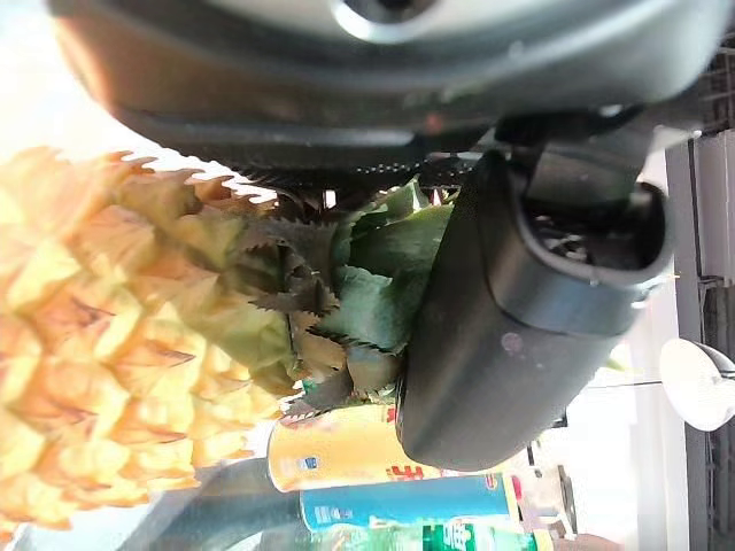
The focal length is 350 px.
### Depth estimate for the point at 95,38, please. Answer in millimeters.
Maybe 43 mm.

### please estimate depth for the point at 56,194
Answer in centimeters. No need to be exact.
Looks like 8 cm.

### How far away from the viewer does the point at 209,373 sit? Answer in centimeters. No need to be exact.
Roughly 8 cm.

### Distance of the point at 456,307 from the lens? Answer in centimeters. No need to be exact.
That's 6 cm.

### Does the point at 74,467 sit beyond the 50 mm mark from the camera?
Yes

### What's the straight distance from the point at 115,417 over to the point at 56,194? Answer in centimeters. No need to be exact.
My estimate is 5 cm.

